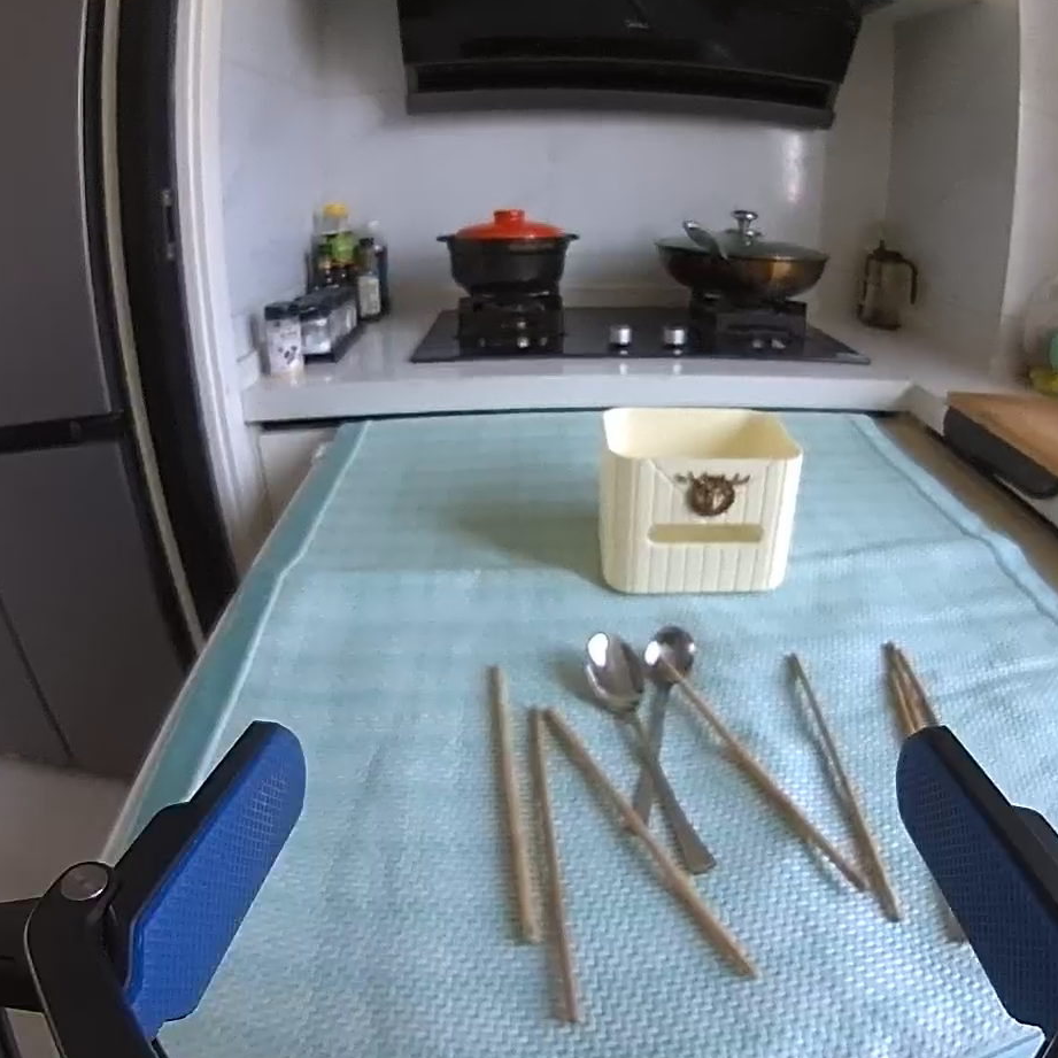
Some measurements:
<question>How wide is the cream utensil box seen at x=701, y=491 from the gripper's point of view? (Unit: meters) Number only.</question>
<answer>0.161</answer>
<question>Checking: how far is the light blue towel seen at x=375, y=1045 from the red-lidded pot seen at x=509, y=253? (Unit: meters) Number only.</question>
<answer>1.113</answer>
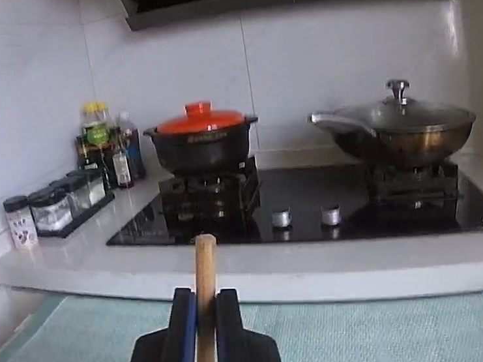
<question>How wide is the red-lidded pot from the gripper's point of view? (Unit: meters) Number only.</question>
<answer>0.200</answer>
